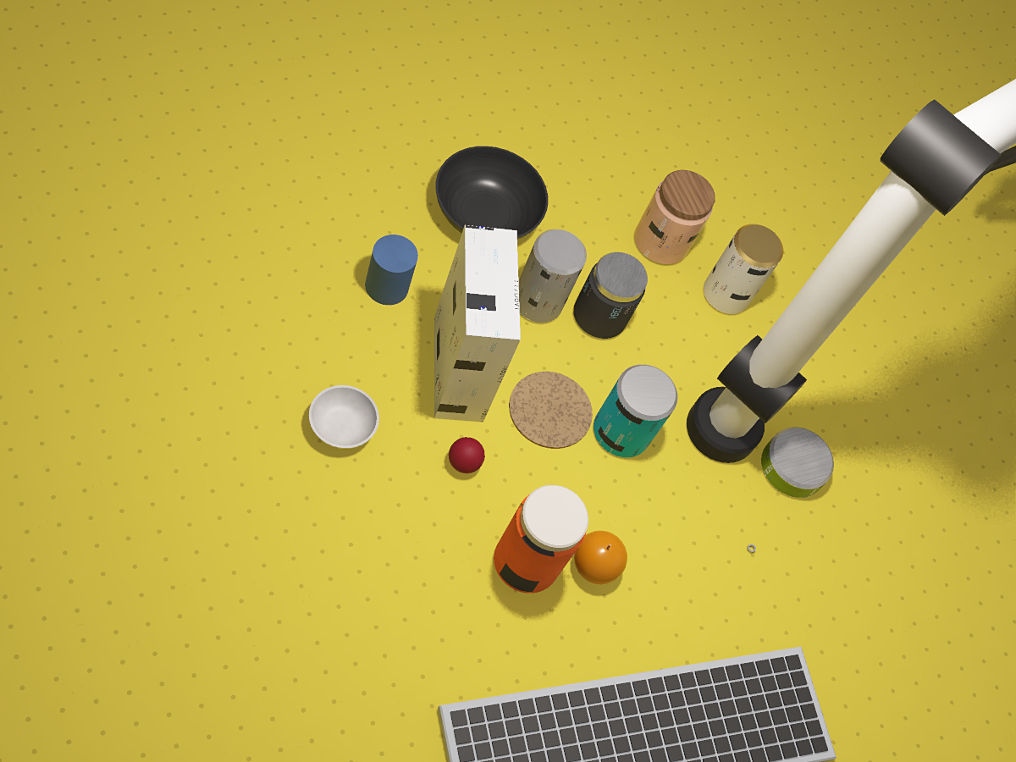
The distance separating the jar @ (541,538) and the box @ (476,323) is roughly 0.24 m.
Measured from the camera, the box @ (476,323) is 1.44 m away.
The distance between the camera and the can @ (797,462) comes out to 1.64 m.
The distance from the camera to the spot at (810,163) is 1.93 m.
As far as I can tell, the jar @ (541,538) is 1.40 m from the camera.
